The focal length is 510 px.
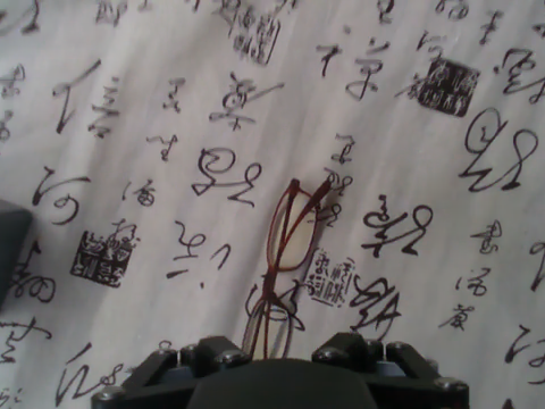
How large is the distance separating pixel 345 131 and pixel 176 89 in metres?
0.104

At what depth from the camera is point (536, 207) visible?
300 millimetres

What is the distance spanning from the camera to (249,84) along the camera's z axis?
1.007 feet

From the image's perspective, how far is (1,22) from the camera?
12.18 inches

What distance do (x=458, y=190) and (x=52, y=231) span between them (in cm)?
24.5

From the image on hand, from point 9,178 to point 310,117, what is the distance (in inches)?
7.33

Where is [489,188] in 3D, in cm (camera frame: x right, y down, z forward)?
(12.9, -1.0, 30.1)

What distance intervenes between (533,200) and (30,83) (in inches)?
12.12

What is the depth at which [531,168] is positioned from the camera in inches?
11.76

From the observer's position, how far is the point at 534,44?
0.970 ft

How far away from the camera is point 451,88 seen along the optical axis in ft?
0.983

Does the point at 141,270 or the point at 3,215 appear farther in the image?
the point at 141,270

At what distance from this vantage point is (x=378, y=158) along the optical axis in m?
0.304

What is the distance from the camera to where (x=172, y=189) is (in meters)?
0.313

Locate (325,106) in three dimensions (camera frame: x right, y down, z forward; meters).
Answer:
(0.032, -0.059, 0.305)

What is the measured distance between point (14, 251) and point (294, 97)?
0.613ft

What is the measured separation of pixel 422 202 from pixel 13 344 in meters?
0.264

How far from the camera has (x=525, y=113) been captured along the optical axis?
0.298 m

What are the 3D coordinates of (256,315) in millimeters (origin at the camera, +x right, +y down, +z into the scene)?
(-10, 67, 313)

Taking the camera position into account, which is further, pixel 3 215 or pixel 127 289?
pixel 127 289
